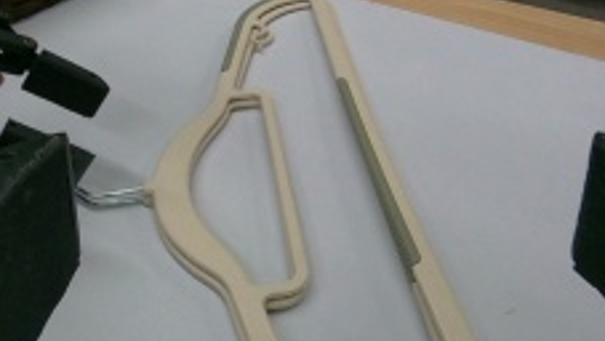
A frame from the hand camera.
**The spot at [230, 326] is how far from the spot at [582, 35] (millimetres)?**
361

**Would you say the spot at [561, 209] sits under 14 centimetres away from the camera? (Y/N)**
N.

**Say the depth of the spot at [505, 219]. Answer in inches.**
11.3

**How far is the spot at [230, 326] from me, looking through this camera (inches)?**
9.8

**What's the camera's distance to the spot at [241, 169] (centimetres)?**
32.1

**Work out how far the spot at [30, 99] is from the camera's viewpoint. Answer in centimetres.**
37.7

